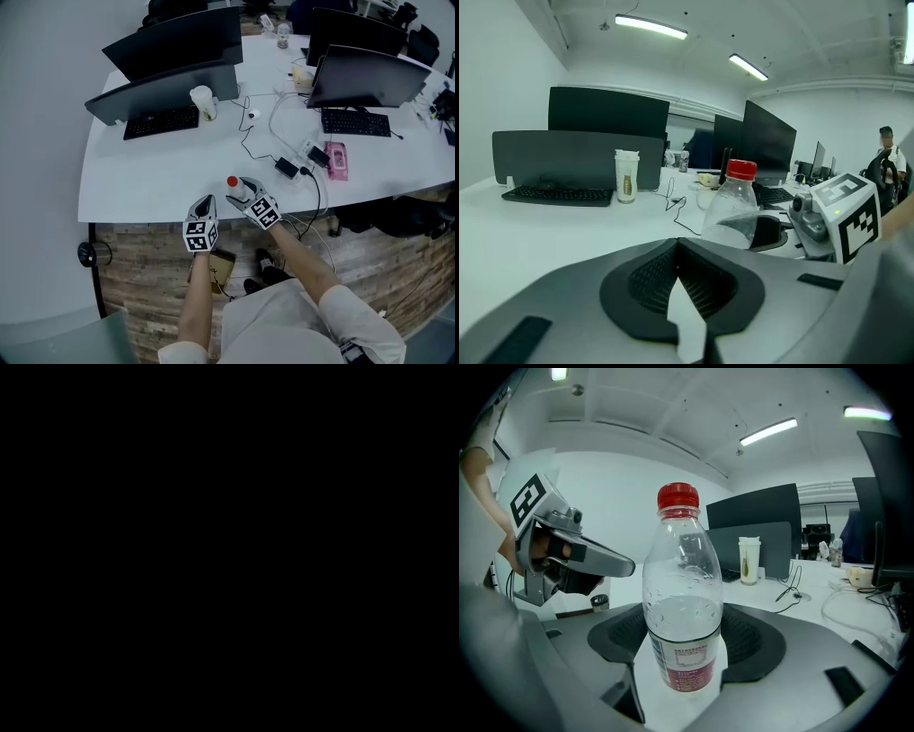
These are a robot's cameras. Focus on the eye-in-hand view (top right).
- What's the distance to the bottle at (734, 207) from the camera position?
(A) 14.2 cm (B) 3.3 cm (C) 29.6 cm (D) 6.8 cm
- (A) 14.2 cm
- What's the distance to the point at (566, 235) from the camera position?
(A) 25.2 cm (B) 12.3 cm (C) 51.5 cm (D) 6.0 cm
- (A) 25.2 cm
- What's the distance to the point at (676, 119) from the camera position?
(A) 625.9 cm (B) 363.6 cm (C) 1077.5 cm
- (B) 363.6 cm
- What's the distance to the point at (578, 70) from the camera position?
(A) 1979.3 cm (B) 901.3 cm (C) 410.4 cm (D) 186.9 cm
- (D) 186.9 cm
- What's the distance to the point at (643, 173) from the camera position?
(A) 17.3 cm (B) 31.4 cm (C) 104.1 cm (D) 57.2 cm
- (D) 57.2 cm
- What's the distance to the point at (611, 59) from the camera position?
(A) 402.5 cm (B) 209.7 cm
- (B) 209.7 cm
